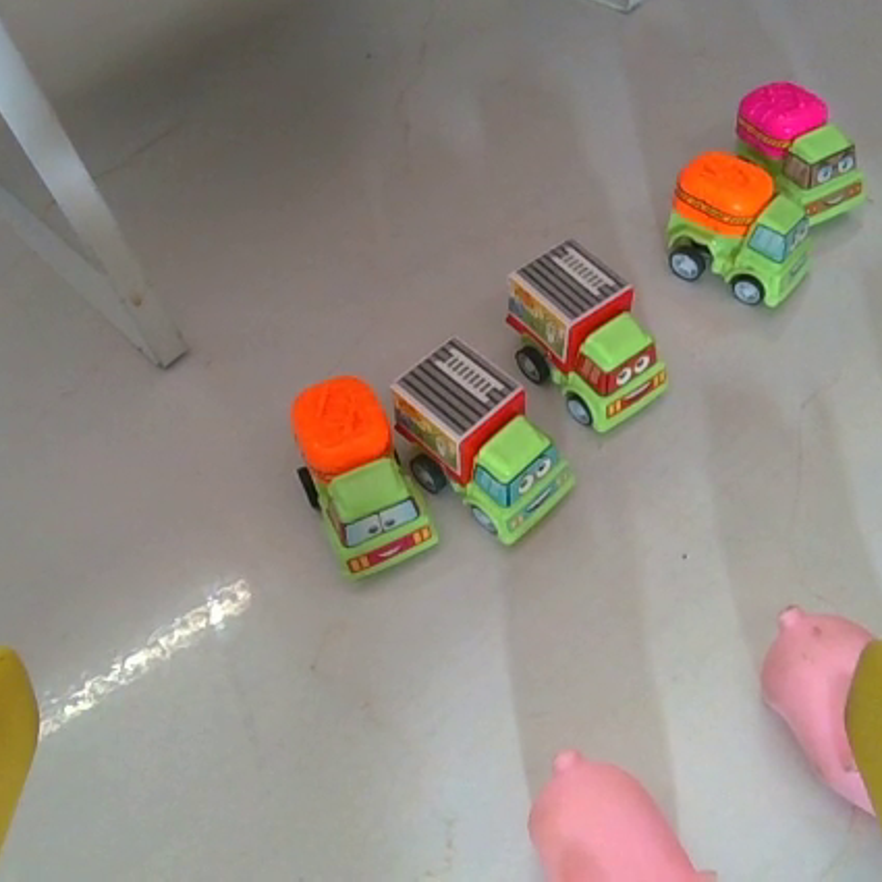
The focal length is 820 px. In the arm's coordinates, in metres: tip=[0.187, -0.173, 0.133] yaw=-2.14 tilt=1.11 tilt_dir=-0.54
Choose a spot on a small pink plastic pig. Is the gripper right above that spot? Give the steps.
Small pink plastic pig: at (600, 829)
Where the gripper would land: (482, 854)
Offset right in the picture ≈ 0.026 m
Offset up in the picture ≈ 0.000 m
Picture right, in the arm's axes = (cos(yaw), sin(yaw)) = (cos(-2.14), sin(-2.14)) = (-0.539, -0.842)
Picture up, in the arm's axes = (-sin(yaw), cos(yaw)) = (0.842, -0.539)
Move = offset right × picture right + offset up × picture up = 0.026 × (-0.539, -0.842) + 0.000 × (0.842, -0.539) = (-0.014, -0.022) m
Goal = tip + move = (0.187, -0.173) + (-0.014, -0.022) = (0.173, -0.195) m
Length of the move = √((-0.014)² + (-0.022)²) = 0.026 m
Lined up (within 0.02 m)? 0.026 ≥ 0.02, so no
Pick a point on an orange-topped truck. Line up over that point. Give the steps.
Orange-topped truck: at (370, 503)
Where the gripper would land: (482, 854)
Offset right in the picture ≈ -0.025 m
Offset up in the picture ≈ 0.079 m
Picture right, in the arm's axes = (cos(yaw), sin(yaw)) = (cos(-2.14), sin(-2.14)) = (-0.539, -0.842)
Picture up, in the arm's axes = (-sin(yaw), cos(yaw)) = (0.842, -0.539)
Move = offset right × picture right + offset up × picture up = -0.025 × (-0.539, -0.842) + 0.079 × (0.842, -0.539) = (0.080, -0.022) m
Goal = tip + move = (0.187, -0.173) + (0.080, -0.022) = (0.267, -0.195) m
Length of the move = √(0.080² + (-0.022)²) = 0.083 m
Lined up already (within 0.02 m)? 0.083 ≥ 0.02, so no
